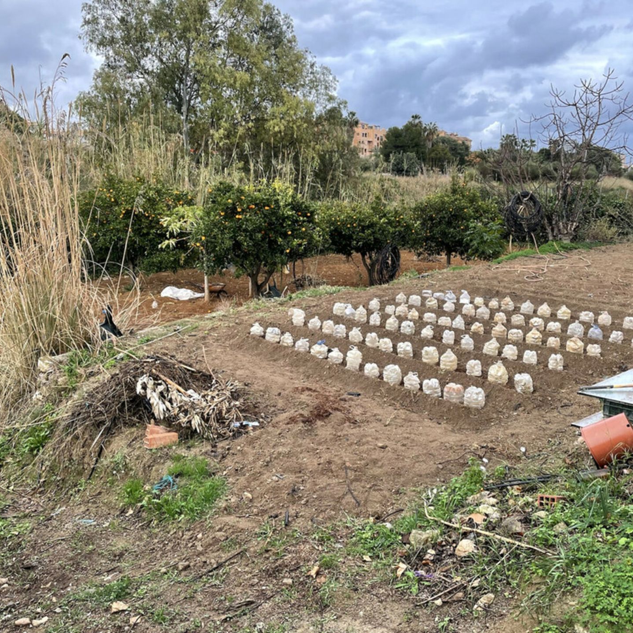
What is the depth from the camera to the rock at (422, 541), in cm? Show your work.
Opposite edges: (408, 537), (438, 537)
Actual size across the view ~ 12.1 cm
Apparent size = 438 - 408 = 30 px
Focal length ~ 570 px
Depth = focal length * actual size / apparent size = 570 * 12.1 / 30 = 229.9 cm
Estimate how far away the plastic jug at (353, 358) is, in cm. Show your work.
Opposite edges: (353, 345), (353, 371)
Actual size across the view ~ 20.1 cm
Apparent size = 371 - 345 = 26 px
Depth = focal length * actual size / apparent size = 570 * 20.1 / 26 = 440.7 cm
